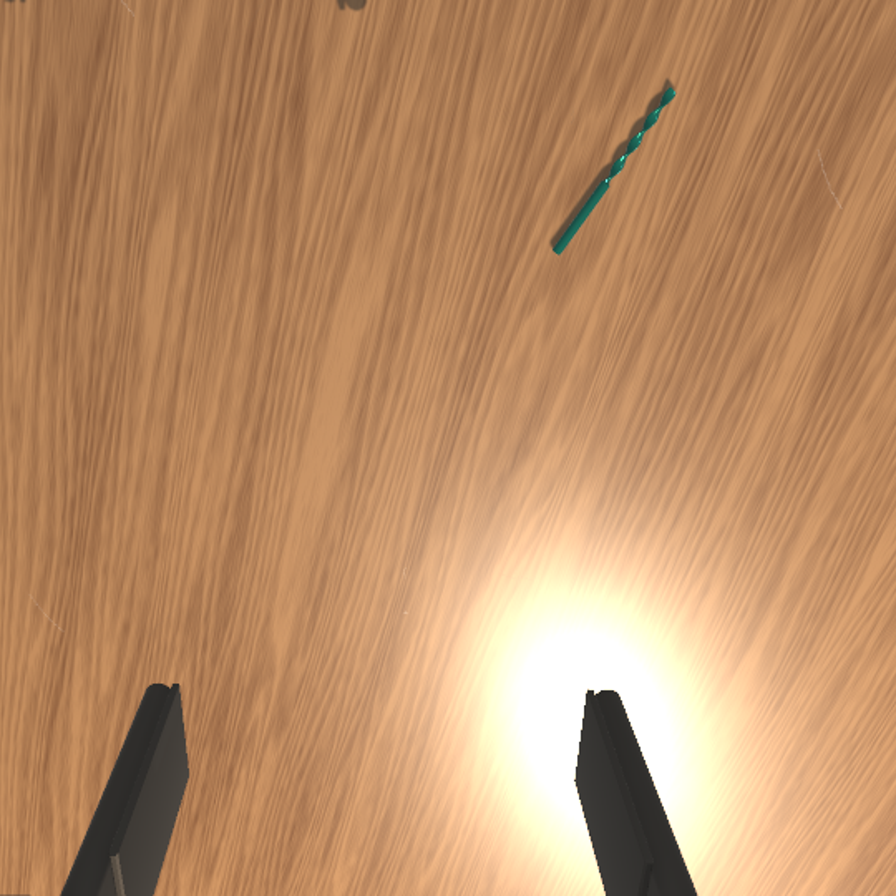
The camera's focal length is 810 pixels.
**Question:** What distance along the pointing axis separates the jaws from the drill bit?
**Answer:** 5.2 in

**Question:** Euclidean distance, fingertips → pixel (405, 722)?
**Answer:** 7.0 in

**Question:** Give me the in-plane correction for aiming the gripper at the drill bit.
**Answer:** 2.7 in to the right; 3.7 in up

**Question:** distance left right from fingers to pixel (817, 116)?
**Answer:** 5.0 in to the right

**Question:** how far is pixel (367, 25) off the gripper centerline, left or right?
**Answer:** 0.2 in to the left

**Question:** would 3 in of forward travel leave the gripper short of pixel (817, 116)
**Answer:** yes

